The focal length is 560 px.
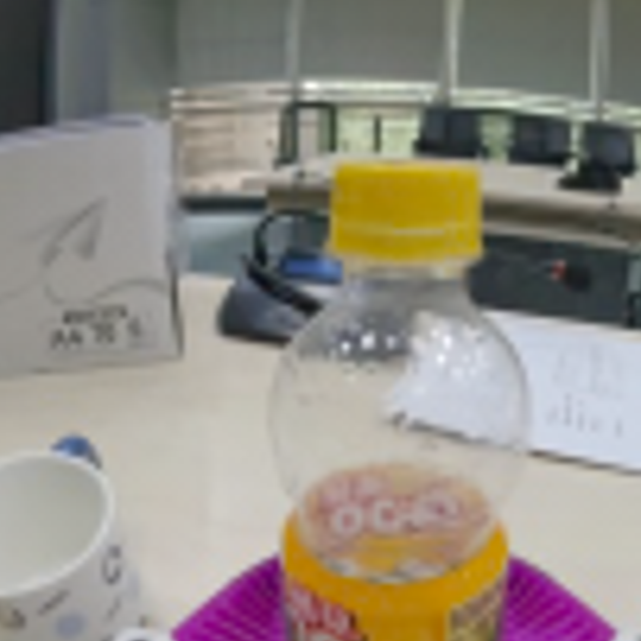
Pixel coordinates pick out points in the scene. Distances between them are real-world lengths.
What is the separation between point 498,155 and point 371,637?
4920 millimetres

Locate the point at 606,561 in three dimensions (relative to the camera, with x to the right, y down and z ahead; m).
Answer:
(0.159, 0.138, 0.263)

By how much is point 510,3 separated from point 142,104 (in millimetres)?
3423

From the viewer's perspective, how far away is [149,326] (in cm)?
49.9

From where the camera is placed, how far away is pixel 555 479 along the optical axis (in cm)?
33.9

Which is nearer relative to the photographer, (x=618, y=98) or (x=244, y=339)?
(x=244, y=339)

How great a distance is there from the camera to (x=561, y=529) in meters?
0.294

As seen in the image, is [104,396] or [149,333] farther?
[149,333]

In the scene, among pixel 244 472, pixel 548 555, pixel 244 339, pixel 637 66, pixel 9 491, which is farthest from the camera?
pixel 637 66

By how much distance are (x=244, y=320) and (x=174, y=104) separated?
5.157m

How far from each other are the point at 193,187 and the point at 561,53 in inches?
147.10

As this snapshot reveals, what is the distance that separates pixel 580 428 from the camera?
381 millimetres

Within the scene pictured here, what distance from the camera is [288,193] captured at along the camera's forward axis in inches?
68.61

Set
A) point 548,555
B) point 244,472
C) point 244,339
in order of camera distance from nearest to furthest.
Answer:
point 548,555
point 244,472
point 244,339

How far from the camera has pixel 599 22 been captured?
13.453 ft

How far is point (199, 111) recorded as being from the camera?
506.6 cm

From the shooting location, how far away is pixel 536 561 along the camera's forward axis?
0.889 ft

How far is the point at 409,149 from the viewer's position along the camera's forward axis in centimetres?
492.5

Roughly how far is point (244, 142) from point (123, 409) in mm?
5037

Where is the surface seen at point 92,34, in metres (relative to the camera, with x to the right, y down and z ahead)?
(-2.005, -2.396, 3.942)

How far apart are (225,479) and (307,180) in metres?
1.499

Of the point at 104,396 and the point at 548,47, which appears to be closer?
the point at 104,396

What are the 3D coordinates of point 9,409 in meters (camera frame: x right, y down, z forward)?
(-0.281, 0.075, 0.435)
